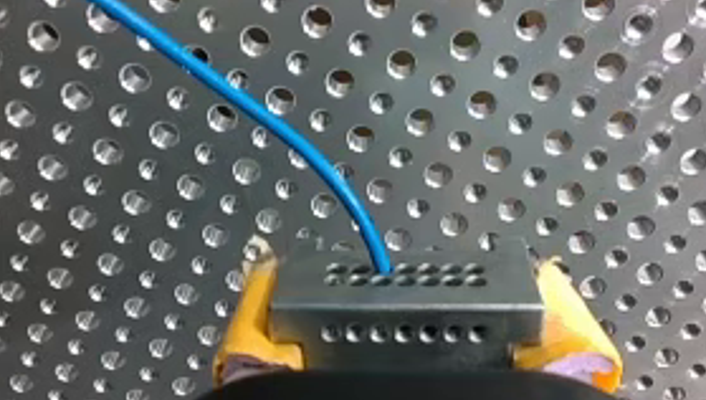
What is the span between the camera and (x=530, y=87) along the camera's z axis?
23.2 centimetres

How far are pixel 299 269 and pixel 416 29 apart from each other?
4.94 inches

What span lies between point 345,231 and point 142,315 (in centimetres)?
8.4

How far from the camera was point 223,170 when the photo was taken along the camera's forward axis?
0.832 feet

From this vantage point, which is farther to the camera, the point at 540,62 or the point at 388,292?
the point at 540,62

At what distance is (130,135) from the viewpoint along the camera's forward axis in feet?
0.817

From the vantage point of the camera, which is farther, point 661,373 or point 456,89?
point 661,373

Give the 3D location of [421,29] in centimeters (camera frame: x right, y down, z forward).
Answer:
(2.1, -5.1, 22.8)

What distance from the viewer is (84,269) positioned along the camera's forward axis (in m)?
0.277

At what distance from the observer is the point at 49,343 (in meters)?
0.294

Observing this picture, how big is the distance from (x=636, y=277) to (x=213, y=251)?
14.9 cm

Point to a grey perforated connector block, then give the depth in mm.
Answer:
[408, 284], 117 mm

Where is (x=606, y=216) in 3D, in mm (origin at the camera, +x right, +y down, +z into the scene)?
(86, 6, 256)

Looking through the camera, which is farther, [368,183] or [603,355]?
[368,183]

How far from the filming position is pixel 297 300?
0.115 meters

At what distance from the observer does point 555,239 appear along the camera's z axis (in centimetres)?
26.0

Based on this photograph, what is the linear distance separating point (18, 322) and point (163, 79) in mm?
117

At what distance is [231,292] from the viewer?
278mm

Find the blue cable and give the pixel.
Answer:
(170, 44)
